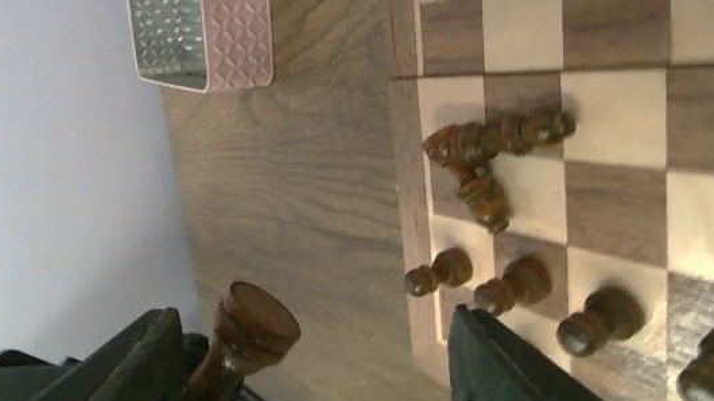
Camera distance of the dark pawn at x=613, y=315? The camera is 0.157 metres from the dark pawn at x=613, y=315.
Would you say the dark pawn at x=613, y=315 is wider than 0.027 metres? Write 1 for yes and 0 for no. 0
